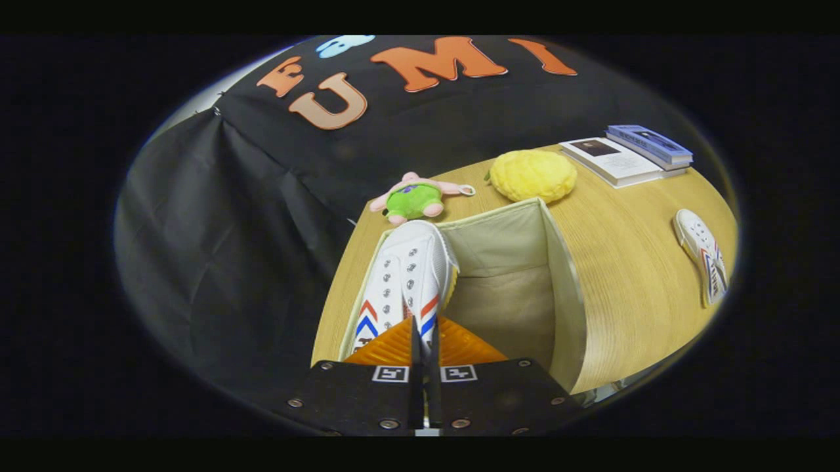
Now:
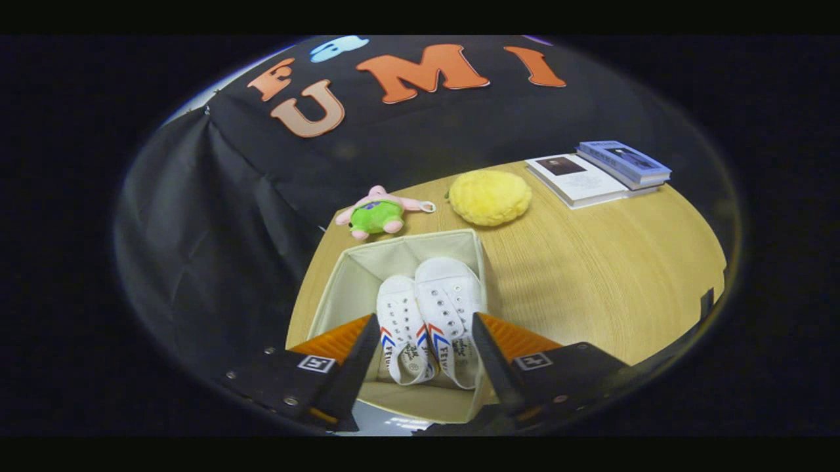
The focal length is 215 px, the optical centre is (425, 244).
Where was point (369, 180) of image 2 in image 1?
[397, 170]
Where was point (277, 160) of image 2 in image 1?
[301, 155]
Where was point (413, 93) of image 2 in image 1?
[435, 81]
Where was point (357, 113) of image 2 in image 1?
[379, 103]
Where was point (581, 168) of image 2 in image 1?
[615, 149]
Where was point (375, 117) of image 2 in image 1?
[398, 106]
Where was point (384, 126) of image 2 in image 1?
[411, 113]
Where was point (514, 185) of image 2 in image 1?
[560, 162]
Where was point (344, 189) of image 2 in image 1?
[373, 180]
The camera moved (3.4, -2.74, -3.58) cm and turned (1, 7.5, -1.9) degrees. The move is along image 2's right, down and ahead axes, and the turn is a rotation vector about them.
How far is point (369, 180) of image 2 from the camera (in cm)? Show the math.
Same point in image 1: (397, 170)
Lens distortion: too large to triangulate
Depth by eye: about 79.7 cm
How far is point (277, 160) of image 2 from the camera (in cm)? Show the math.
Same point in image 1: (301, 155)
Lens distortion: too large to triangulate
Depth by eye: about 68.3 cm
